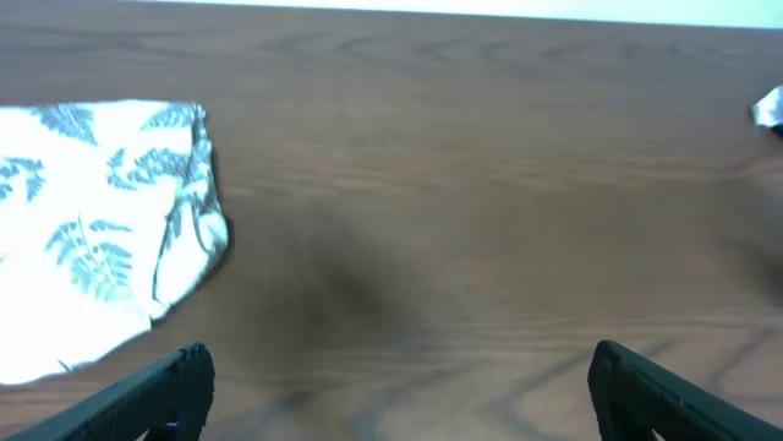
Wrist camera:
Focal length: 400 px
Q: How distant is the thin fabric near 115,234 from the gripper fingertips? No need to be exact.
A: ~293 mm.
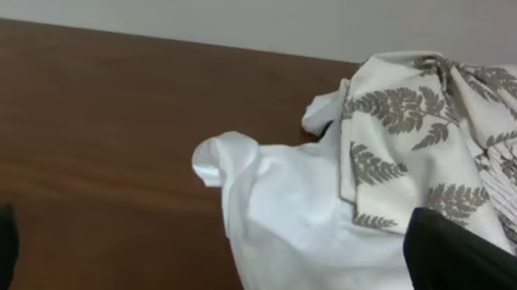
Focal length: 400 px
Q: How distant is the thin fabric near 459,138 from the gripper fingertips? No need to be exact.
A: ~247 mm.
